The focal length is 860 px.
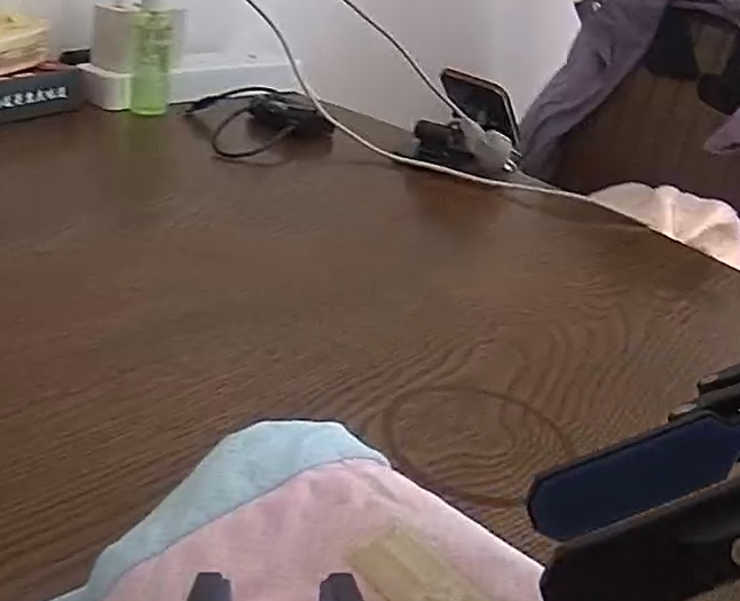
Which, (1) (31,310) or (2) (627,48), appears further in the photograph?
(2) (627,48)

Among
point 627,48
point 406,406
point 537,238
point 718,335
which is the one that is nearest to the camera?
point 406,406

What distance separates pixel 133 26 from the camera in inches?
26.31

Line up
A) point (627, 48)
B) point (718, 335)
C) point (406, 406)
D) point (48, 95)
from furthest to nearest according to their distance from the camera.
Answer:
point (627, 48) → point (48, 95) → point (718, 335) → point (406, 406)

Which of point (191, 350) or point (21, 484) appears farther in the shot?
point (191, 350)

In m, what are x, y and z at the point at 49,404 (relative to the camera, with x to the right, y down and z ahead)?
(-0.121, 0.038, 0.304)

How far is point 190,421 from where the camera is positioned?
30.9 cm

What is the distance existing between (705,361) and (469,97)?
13.16 inches

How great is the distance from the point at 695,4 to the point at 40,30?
74.4 cm

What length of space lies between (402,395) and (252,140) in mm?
363

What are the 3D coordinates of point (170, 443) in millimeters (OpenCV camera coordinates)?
(-71, 51, 295)

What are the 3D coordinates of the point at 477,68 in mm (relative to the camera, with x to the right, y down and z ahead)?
(162, -345, 1227)

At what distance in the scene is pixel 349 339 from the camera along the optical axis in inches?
15.19

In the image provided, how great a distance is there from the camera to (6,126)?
623mm

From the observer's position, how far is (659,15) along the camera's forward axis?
96.7 centimetres

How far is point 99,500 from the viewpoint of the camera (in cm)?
26.1

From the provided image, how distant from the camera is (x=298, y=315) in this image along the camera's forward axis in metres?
0.401

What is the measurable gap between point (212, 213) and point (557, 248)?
0.218m

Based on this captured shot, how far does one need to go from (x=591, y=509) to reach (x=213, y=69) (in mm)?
631

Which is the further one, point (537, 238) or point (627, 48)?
point (627, 48)

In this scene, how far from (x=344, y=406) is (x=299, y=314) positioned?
0.079 meters

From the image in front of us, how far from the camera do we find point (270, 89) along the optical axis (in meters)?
0.822

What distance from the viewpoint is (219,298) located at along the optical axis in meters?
0.402
